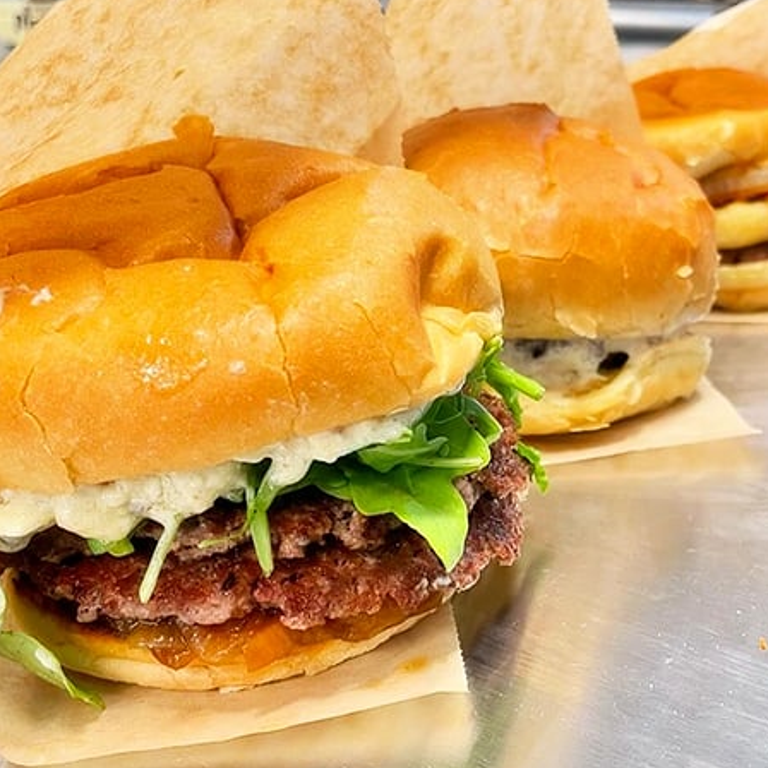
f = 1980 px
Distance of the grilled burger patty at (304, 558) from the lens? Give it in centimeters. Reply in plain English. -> The camera sees the grilled burger patty at (304, 558) at a depth of 43.3 cm.
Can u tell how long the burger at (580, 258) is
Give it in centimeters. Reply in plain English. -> The longest visible dimension of the burger at (580, 258) is 9.3 cm.
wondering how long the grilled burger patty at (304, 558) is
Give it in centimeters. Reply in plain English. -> Judging from the image, the grilled burger patty at (304, 558) is about 10.8 cm long.
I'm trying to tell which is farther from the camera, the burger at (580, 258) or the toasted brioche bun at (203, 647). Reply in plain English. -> Of the burger at (580, 258) and the toasted brioche bun at (203, 647), the more remote from the camera is the burger.
